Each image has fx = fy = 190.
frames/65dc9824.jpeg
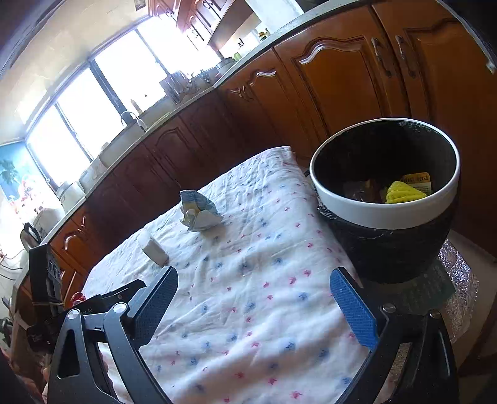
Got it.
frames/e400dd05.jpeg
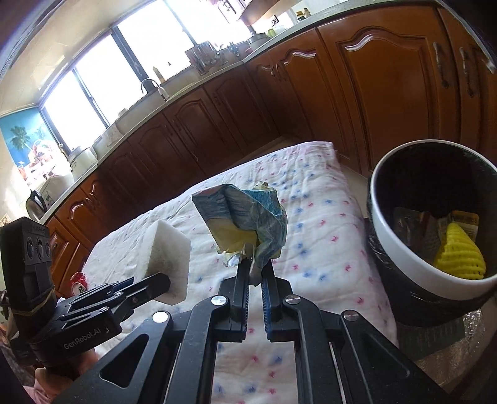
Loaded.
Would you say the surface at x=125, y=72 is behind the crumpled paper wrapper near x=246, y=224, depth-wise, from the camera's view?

Yes

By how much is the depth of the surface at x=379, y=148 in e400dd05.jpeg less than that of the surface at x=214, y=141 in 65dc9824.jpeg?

0.93 m

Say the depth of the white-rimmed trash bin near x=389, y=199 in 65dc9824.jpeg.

0.17 m

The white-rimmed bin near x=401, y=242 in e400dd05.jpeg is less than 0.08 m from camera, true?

No

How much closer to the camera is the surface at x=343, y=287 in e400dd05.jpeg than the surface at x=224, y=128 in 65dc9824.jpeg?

1.35 m

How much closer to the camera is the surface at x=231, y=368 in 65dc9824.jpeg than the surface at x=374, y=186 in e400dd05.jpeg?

0.05 m

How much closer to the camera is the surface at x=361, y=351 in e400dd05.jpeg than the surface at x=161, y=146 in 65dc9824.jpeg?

1.29 m

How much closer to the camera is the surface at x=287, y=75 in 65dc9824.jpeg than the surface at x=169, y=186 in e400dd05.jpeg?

0.86 m

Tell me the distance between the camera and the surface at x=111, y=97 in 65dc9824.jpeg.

1.38 m

